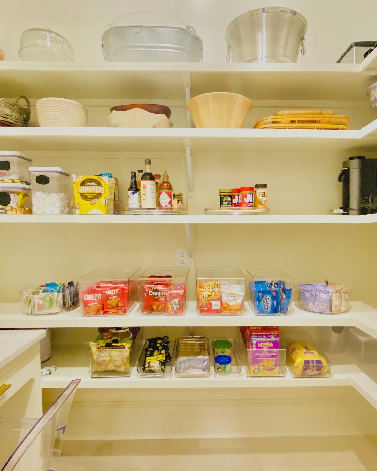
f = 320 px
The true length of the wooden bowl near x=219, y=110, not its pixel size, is 1.2 feet.
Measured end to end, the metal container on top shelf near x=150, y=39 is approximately 1.9 feet.
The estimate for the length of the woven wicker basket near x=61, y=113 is 1.0 feet.
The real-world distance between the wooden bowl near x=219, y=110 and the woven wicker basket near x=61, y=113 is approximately 3.0 feet.
